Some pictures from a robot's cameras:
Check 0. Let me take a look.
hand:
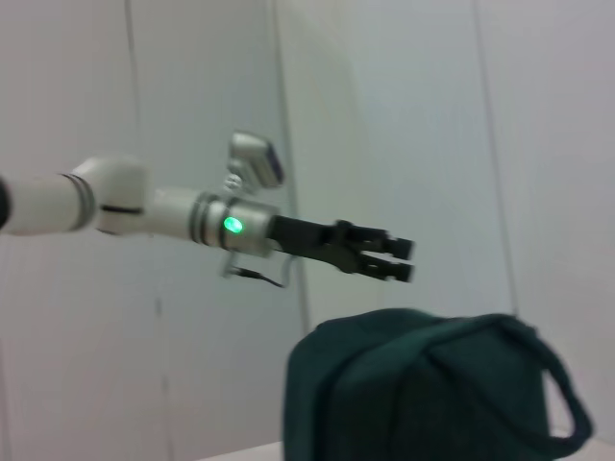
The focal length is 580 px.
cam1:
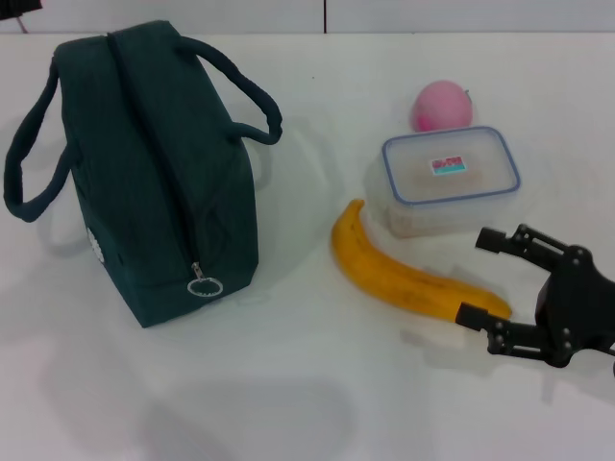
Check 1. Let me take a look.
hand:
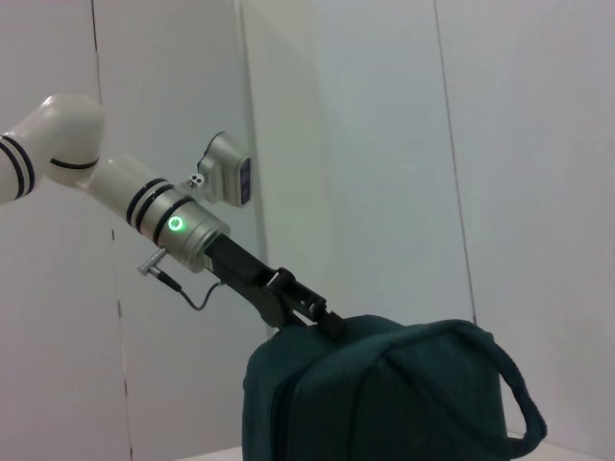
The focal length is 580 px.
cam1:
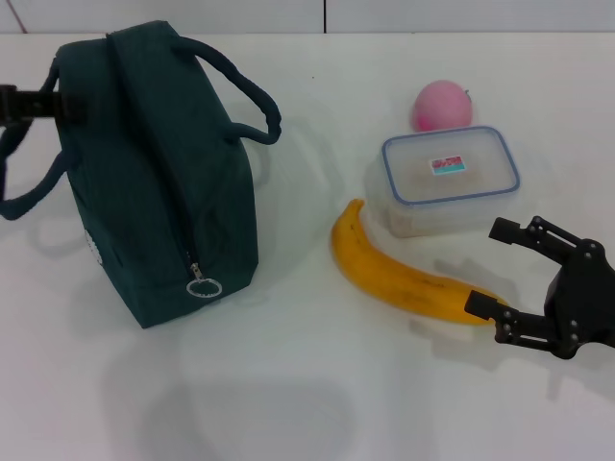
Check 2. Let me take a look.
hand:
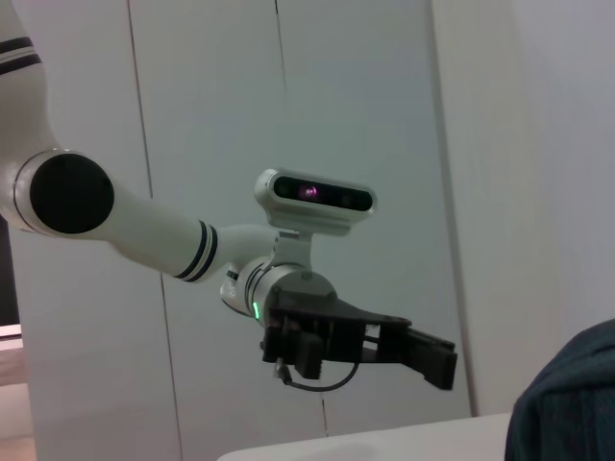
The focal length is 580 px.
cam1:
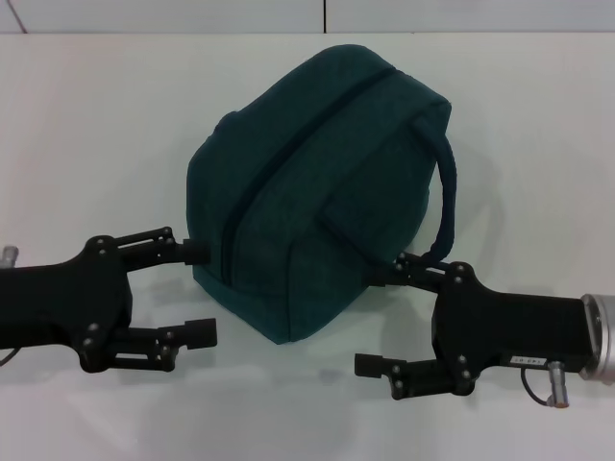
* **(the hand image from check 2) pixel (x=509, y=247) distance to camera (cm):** 113
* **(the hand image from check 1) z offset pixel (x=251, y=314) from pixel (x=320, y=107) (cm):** 37
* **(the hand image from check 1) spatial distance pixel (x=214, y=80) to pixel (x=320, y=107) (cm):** 48
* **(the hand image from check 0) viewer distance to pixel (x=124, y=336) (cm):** 138
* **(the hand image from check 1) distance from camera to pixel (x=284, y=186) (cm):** 135
